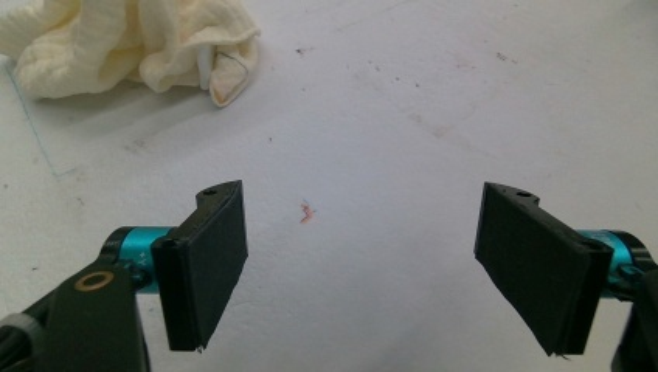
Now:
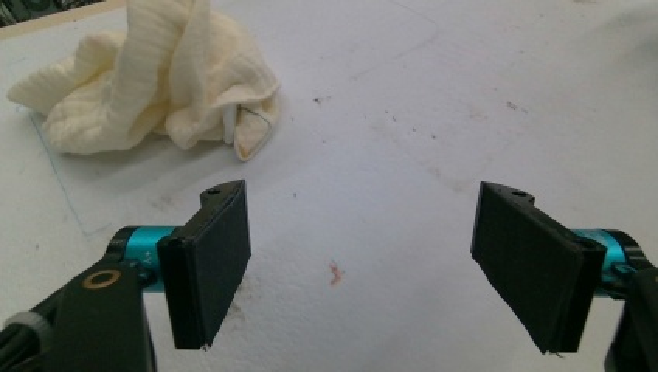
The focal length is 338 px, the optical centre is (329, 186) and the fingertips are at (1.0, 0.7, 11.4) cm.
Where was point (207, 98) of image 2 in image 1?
[179, 38]
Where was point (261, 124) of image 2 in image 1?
[237, 69]
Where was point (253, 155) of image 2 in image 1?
[230, 102]
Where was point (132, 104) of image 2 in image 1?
[99, 39]
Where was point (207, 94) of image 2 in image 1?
[179, 34]
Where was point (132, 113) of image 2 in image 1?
[100, 50]
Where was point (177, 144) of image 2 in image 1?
[151, 88]
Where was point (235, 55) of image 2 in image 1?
out of view
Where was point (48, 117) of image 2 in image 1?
[19, 60]
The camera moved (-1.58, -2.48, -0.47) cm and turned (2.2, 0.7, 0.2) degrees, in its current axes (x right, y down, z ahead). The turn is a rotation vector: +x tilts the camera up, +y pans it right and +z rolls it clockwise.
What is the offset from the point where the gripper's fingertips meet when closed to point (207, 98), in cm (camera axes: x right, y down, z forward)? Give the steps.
Same point in image 1: (179, 38)
Lens distortion: small
Corrected for the turn = (179, 38) rotated by (-2.2, -0.7, -0.2) degrees = (176, 53)
Shift in y = 53 - 98 = -45 px
Pixels from centre = 53 - 186 = -133 px
Depth = (focal length * move down - pixels from centre * move ahead) / shift = (338 * (-2.48) - (-133) * (-0.47)) / (-45) = (-838.24 - 62.51) / (-45) = -900.75 / (-45) = 20.0 cm
Right of the camera = (x - centre x) * depth / focal length = (207 - 329) * 20.0 / 338 = -7.2 cm
Down from the camera = (y - centre y) * depth / focal length = (98 - 186) * 20.0 / 338 = -5.2 cm
Offset = (right, down, depth) - fingertips = (-7.2, -5.2, 20.0) - (1.0, 0.7, 11.4) = (-8.2, -5.9, 8.6) cm
Would the fingertips close on that exact spot? no
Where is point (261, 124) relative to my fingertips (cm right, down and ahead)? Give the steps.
Same point in image 1: (237, 69)
Lens distortion: small
Corrected for the turn = (237, 69) rotated by (-2.2, -0.7, -0.2) degrees = (233, 83)
Shift in y = 83 - 124 = -41 px
Pixels from centre = 83 - 186 = -103 px
Depth = (focal length * move down - pixels from centre * move ahead) / shift = (338 * (-2.48) - (-103) * (-0.47)) / (-41) = (-838.24 - 48.41) / (-41) = -886.65 / (-41) = 21.6 cm
Right of the camera = (x - centre x) * depth / focal length = (261 - 329) * 21.6 / 338 = -4.3 cm
Down from the camera = (y - centre y) * depth / focal length = (124 - 186) * 21.6 / 338 = -4.0 cm
Offset = (right, down, depth) - fingertips = (-4.3, -4.0, 21.6) - (1.0, 0.7, 11.4) = (-5.3, -4.7, 10.2) cm
Would the fingertips close on that exact spot? no
